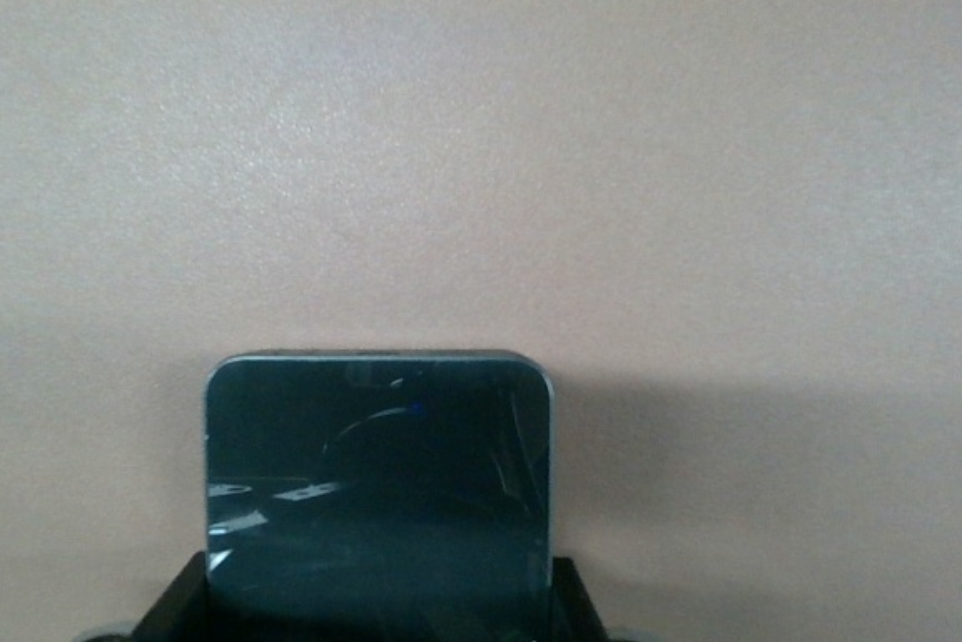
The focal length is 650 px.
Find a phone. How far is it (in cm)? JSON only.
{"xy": [378, 480], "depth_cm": 13.4}
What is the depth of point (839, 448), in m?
0.15
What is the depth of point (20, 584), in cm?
16.1
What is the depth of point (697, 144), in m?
0.15
